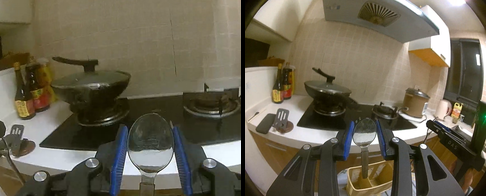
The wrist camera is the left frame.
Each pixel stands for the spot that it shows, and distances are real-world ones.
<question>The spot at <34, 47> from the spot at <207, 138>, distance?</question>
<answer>40.9in</answer>
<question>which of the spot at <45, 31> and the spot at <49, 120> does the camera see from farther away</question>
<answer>the spot at <45, 31></answer>
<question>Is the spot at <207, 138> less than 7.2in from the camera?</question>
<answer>no</answer>
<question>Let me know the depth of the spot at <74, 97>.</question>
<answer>21.6in</answer>
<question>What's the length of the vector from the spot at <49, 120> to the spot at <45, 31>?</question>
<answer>21.4in</answer>
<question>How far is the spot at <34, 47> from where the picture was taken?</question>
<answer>38.0in</answer>
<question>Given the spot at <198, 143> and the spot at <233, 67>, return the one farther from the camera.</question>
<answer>the spot at <233, 67></answer>
